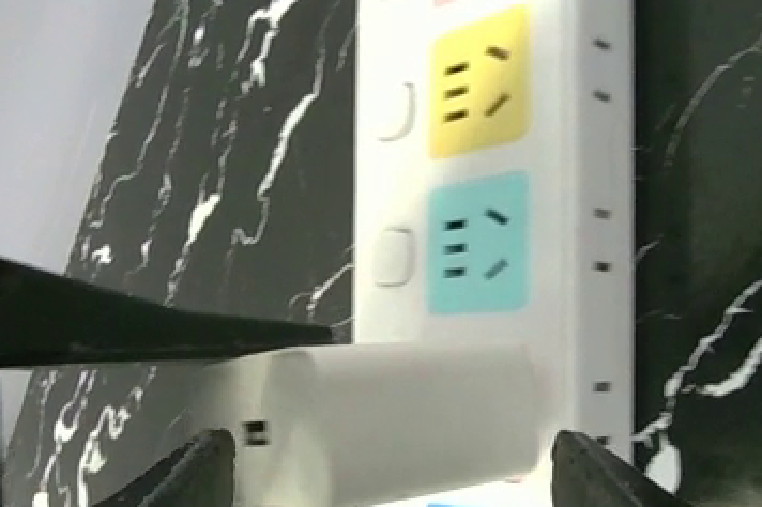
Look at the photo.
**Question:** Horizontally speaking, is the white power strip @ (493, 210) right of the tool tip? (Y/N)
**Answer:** Y

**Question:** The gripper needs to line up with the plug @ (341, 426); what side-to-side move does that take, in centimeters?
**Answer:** left: 0.9 centimeters

